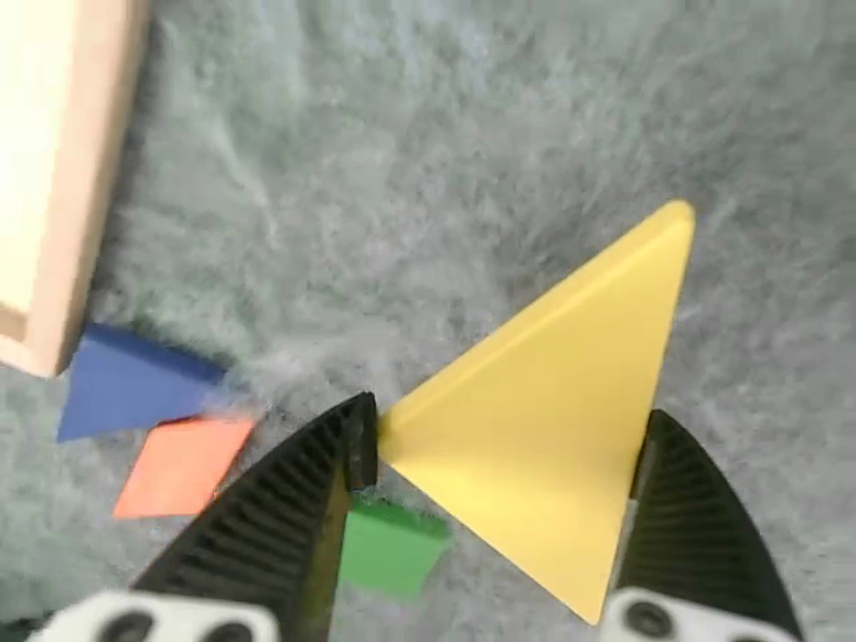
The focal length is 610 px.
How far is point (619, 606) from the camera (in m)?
0.075
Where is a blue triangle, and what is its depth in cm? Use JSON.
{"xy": [131, 381], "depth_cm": 17.9}
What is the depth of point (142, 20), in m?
0.130
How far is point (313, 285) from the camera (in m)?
0.165
